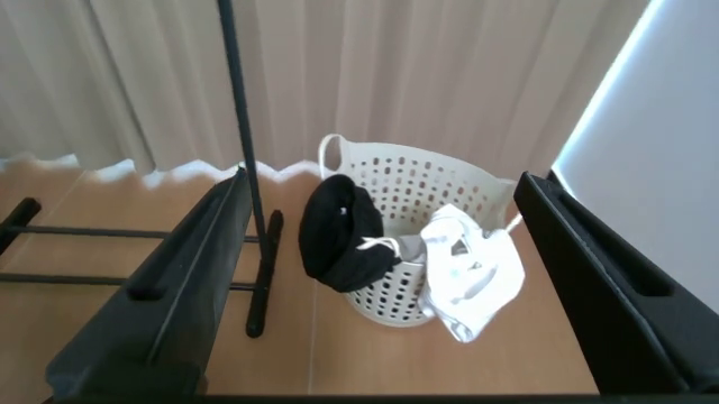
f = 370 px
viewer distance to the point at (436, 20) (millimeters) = 978
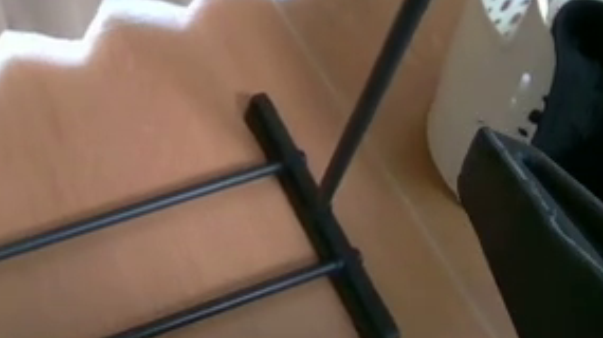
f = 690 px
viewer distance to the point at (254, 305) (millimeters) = 906
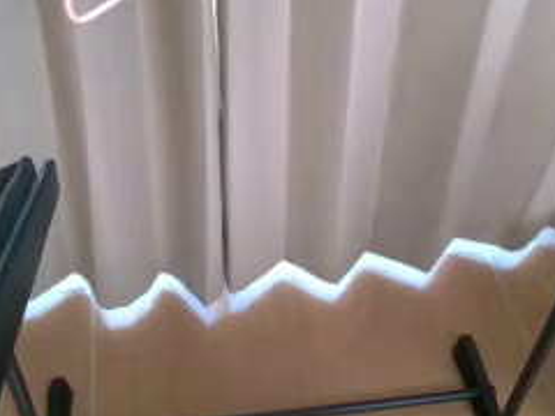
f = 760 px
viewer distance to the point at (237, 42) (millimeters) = 1091
